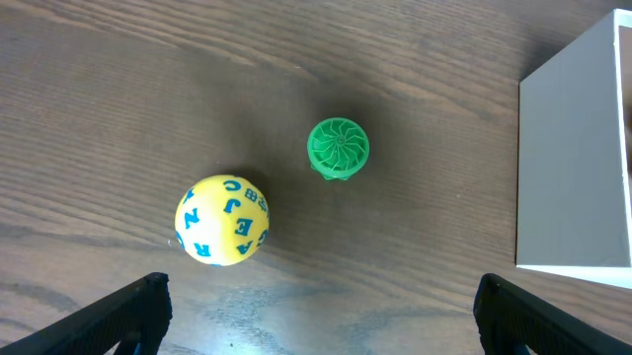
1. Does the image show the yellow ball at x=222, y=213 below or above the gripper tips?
In the image, the yellow ball at x=222, y=213 is above the gripper tips.
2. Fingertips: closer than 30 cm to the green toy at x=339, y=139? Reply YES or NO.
YES
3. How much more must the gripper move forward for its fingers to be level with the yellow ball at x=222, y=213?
Ignoring sideways offset, the yellow ball at x=222, y=213 is ahead of the fingertips along the approach axis by 4.2 in.
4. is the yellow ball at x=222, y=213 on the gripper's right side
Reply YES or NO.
NO
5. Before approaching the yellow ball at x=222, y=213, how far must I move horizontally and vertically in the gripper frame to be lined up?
To line the gripper up with the yellow ball at x=222, y=213 in its own frame, it should move 2.4 in to the left and 1.6 in down.
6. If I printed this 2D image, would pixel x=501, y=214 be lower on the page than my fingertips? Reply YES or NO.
NO.
